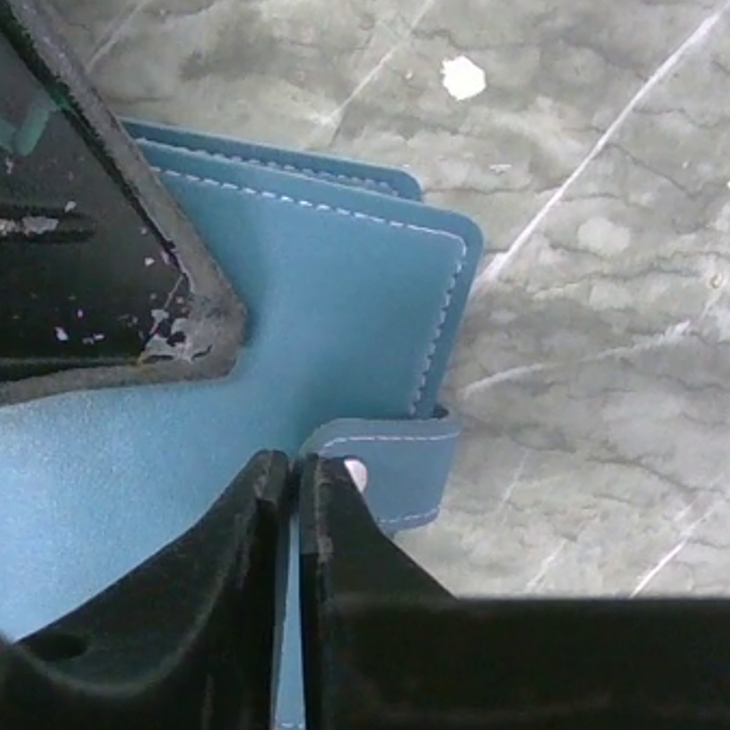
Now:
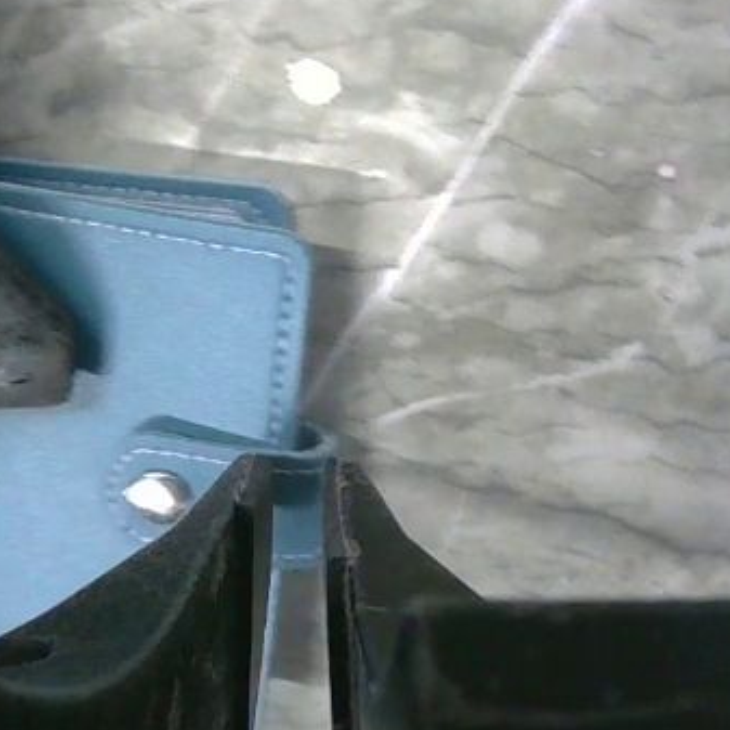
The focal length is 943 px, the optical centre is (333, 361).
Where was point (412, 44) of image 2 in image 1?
[556, 56]
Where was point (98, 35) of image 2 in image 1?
[252, 4]
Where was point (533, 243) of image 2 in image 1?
[624, 236]
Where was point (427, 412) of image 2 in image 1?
[510, 381]
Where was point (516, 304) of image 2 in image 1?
[600, 287]
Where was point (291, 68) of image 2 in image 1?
[447, 63]
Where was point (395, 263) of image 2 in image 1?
[506, 248]
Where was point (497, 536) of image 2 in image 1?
[548, 487]
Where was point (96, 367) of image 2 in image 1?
[247, 340]
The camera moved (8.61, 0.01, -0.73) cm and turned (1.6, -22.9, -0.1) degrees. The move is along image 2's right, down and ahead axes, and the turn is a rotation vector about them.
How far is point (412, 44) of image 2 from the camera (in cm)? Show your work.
Match in image 1: (556, 56)
Lens distortion: small
Without the rotation = (556, 56) rotated by (-1.6, 22.9, 0.1) degrees = (1019, 27)
Shift in x = 1019 - 412 = 607 px
Pixels from centre = 1019 - 333 = 686 px
Depth = (focal length * move right - pixels from centre * move ahead) / shift = (943 * 8.61 - 686 * (-0.73)) / 607 = (8119.23 - (-500.78)) / 607 = 8620.01 / 607 = 14.2 cm
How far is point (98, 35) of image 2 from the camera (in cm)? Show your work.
Match in image 1: (252, 4)
Lens distortion: small
Without the rotation = (252, 4) rotated by (-1.6, 22.9, 0.1) degrees = (639, 18)
Shift in x = 639 - 98 = 541 px
Pixels from centre = 639 - 333 = 306 px
Depth = (focal length * move right - pixels from centre * move ahead) / shift = (943 * 8.61 - 306 * (-0.73)) / 541 = (8119.23 - (-223.38)) / 541 = 8342.61 / 541 = 15.4 cm
